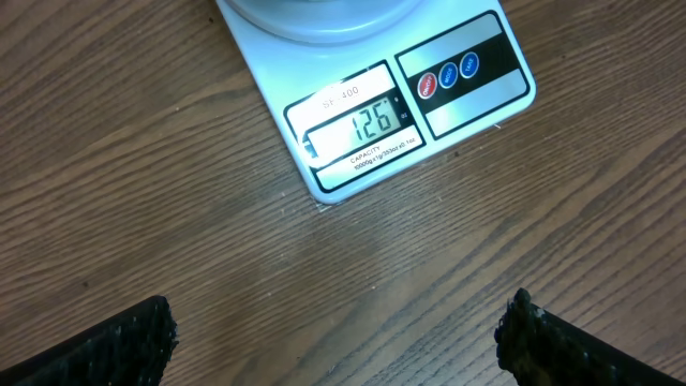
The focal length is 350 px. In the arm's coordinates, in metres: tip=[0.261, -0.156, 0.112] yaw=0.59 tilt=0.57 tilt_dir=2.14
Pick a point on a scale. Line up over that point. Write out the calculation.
Scale: pixel (389, 76)
Going straight down, the gripper lands at: (340, 271)
Offset right in the picture ≈ 0.029 m
Offset up in the picture ≈ 0.114 m
Picture right, in the arm's axes = (cos(yaw), sin(yaw)) = (cos(0.59), sin(0.59)) = (0.831, 0.556)
Picture up, in the arm's axes = (-sin(yaw), cos(yaw)) = (-0.556, 0.831)
Move = offset right * picture right + offset up * picture up = 0.029 * (0.831, 0.556) + 0.114 * (-0.556, 0.831) = (-0.039, 0.111) m
New position = tip + move = (0.261, -0.156) + (-0.039, 0.111) = (0.222, -0.045) m
Length of the move = sqrt((-0.039)^2 + 0.111^2) = 0.118 m
Lined up already (within 0.02 m)? 0.118 >= 0.02, so no
